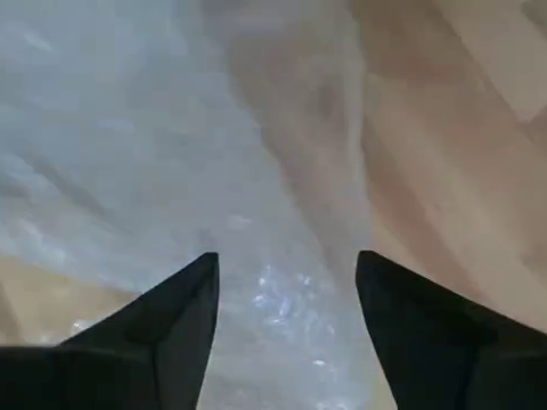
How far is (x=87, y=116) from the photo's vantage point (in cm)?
18.5

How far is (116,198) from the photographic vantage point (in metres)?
0.18

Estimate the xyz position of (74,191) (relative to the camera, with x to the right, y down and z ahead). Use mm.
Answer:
(-99, -7, 181)

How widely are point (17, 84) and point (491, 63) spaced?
0.25m

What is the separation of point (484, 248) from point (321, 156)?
0.306ft

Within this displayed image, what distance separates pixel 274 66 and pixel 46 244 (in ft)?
0.48

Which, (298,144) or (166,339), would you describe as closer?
(166,339)

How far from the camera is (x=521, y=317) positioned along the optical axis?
0.602 feet

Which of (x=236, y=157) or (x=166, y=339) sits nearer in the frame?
(x=166, y=339)

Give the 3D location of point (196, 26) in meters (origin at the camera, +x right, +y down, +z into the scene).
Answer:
(-0.041, -0.094, 0.193)

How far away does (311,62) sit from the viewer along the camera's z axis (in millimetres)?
194

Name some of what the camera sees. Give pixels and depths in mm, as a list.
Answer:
- wrap (283,148): 188 mm

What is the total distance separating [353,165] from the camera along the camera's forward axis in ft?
0.62

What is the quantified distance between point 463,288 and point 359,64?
125mm

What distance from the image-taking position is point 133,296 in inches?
6.94

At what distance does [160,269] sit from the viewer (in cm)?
17.8

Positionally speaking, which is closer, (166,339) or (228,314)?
(166,339)

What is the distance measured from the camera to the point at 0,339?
0.17 meters
